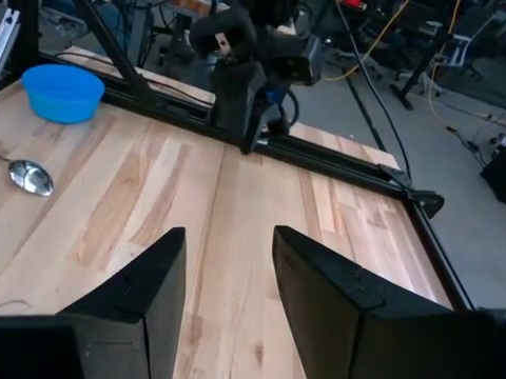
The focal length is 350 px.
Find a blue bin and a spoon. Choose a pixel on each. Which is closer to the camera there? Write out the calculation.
Blue bin: at (64, 88), depth ≈ 56.1 cm
Spoon: at (30, 175), depth ≈ 41.4 cm
Depths: 41.4 < 56.1
Answer: spoon
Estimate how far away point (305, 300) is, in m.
0.082
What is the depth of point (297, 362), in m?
0.342
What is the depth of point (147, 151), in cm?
53.4
